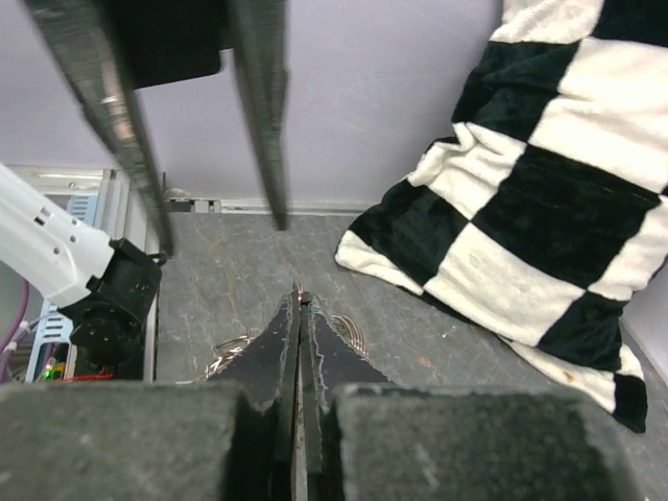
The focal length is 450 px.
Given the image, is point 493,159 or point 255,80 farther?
point 493,159

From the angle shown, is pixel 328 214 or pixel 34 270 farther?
pixel 328 214

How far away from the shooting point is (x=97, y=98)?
127mm

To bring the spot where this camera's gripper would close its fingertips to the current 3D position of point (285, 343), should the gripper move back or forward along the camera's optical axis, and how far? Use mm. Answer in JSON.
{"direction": "back", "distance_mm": 48}

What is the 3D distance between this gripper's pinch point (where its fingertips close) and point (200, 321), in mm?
433

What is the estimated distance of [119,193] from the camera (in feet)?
2.119

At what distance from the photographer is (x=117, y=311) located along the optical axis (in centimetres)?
38.6

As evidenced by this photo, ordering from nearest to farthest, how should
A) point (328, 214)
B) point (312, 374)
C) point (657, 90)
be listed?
point (312, 374) → point (657, 90) → point (328, 214)

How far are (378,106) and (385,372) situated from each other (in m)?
0.396

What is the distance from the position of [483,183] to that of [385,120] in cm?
21.0

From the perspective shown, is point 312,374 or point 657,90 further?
point 657,90

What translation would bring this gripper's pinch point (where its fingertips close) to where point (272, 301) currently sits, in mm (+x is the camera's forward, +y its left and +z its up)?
(446, 71, -50)

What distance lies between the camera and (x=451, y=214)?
617 mm

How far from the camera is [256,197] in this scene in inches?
29.59

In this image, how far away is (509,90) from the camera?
1.879ft

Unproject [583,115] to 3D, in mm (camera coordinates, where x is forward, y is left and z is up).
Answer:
(521, -279, 151)

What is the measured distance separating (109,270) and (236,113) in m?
0.350

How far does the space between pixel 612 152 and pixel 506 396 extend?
0.582 meters

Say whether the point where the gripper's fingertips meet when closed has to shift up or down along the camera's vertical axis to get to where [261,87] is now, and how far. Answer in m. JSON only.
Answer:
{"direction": "up", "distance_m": 0.068}

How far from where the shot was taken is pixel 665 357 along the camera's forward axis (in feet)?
2.303

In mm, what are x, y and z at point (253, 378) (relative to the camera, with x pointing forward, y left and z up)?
(80, 15, -23)

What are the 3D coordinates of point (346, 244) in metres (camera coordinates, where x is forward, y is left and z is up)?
(0.676, -0.017, 0.008)

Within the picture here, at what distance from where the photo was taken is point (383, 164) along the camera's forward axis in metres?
0.788

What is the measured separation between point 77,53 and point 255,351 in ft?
0.323

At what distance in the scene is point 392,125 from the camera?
0.731 m

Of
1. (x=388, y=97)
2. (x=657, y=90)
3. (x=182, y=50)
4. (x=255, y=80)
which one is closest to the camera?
(x=255, y=80)

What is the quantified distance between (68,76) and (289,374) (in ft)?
0.350
